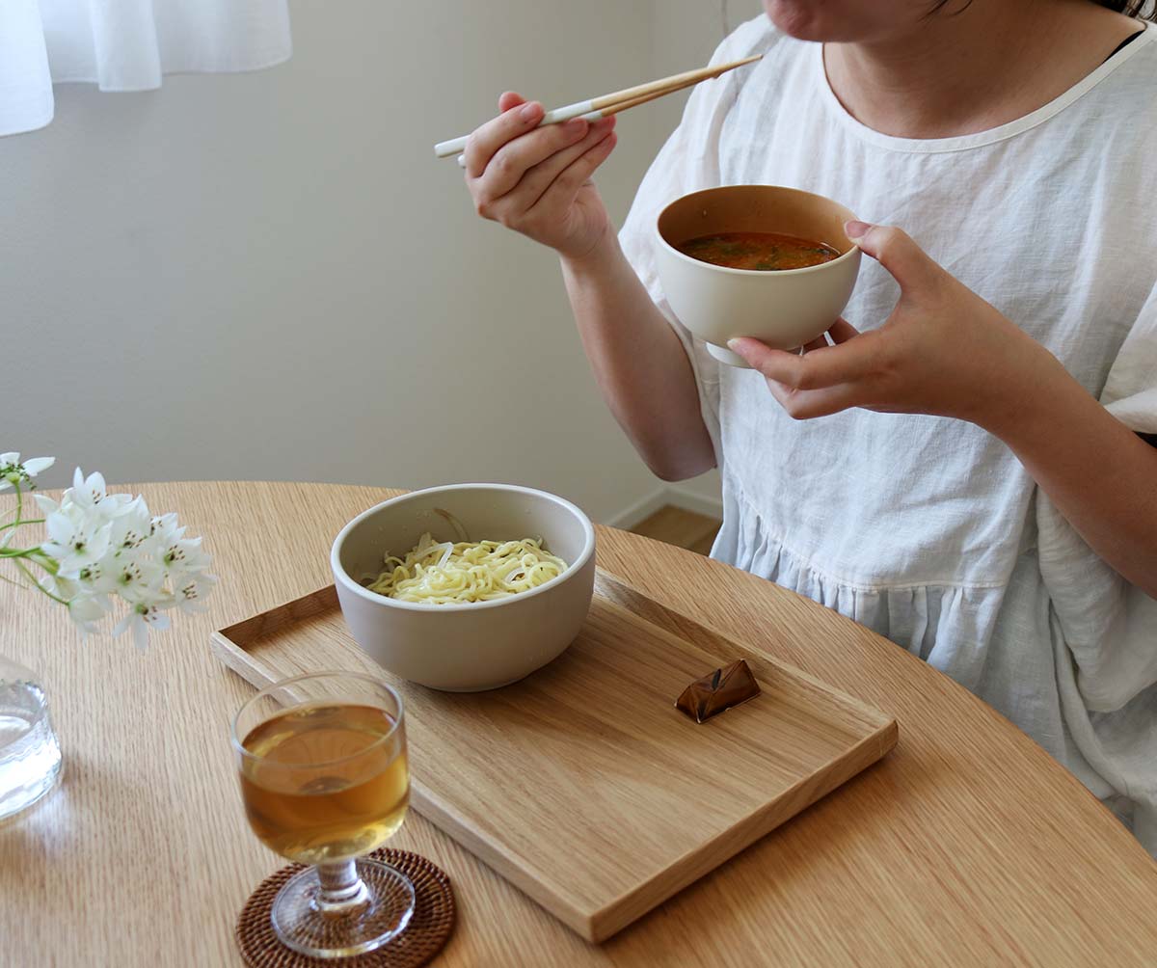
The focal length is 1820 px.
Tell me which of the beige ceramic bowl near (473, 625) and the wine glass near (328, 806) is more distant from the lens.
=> The beige ceramic bowl.
